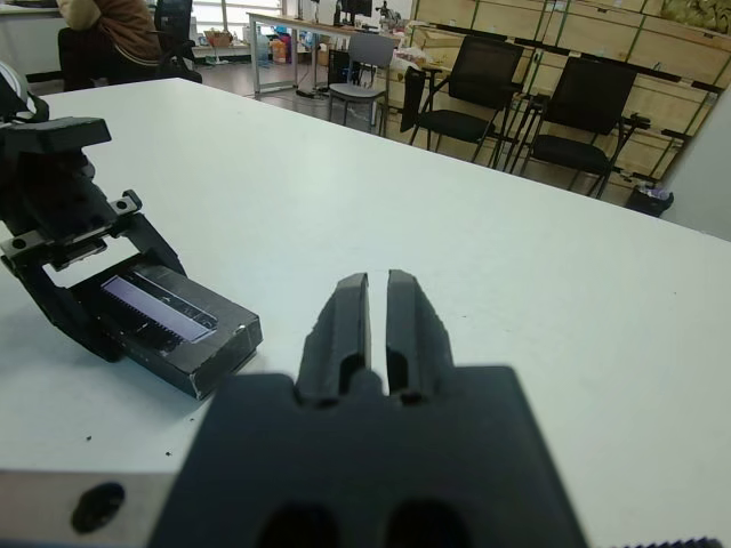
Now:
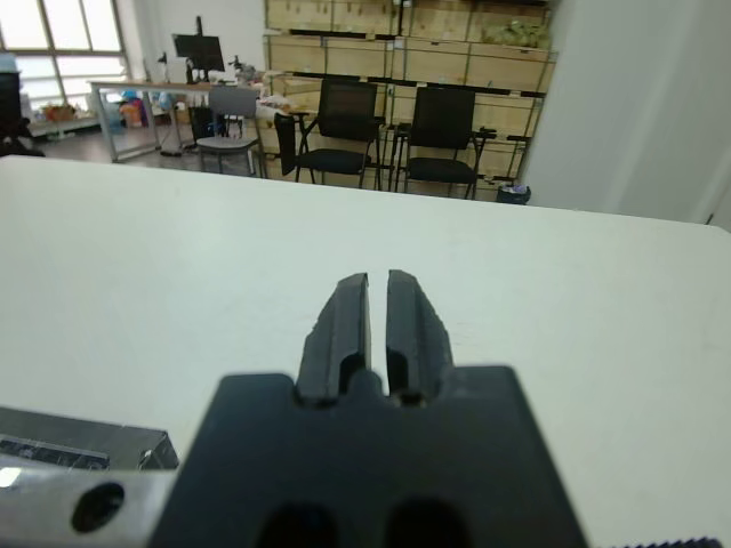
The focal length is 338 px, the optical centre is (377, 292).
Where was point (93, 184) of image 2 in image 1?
[236, 116]
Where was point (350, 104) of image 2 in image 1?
[487, 66]
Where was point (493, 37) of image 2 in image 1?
[675, 12]
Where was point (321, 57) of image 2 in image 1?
[470, 11]
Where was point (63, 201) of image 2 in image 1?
[212, 127]
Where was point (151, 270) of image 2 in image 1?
[266, 201]
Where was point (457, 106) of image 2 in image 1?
[610, 85]
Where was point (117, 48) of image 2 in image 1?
out of view
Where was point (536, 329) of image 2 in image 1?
[590, 341]
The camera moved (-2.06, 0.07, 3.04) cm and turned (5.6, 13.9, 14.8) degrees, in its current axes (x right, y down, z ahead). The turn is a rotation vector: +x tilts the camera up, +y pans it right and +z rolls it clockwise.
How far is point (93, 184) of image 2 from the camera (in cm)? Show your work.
Match in image 1: (236, 116)
Lens distortion: small
Corrected for the turn = (236, 116) rotated by (-5.6, -13.9, -14.8) degrees = (93, 189)
Shift in y = 189 - 184 = 5 px, too small to triangulate
Depth ≈ 57.7 cm
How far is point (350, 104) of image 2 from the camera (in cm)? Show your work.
Match in image 1: (487, 66)
Lens distortion: small
Corrected for the turn = (487, 66) rotated by (-5.6, -13.9, -14.8) degrees = (347, 108)
Shift in y = 108 - 104 = 4 px, too small to triangulate
Depth ≈ 239.7 cm
